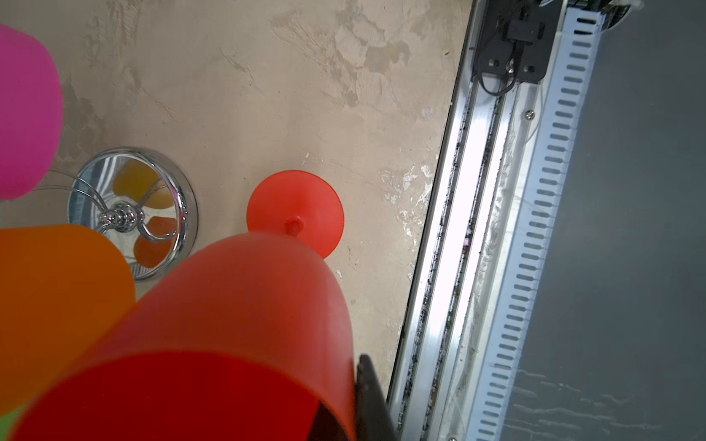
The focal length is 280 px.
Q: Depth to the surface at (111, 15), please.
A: 12.3 inches.
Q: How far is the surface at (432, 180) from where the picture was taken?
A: 12.2 inches.
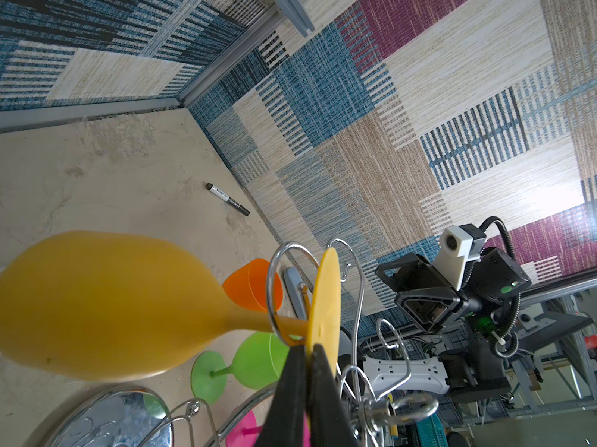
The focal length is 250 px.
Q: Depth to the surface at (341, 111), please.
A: 26.0 inches.
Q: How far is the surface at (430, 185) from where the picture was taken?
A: 27.4 inches.
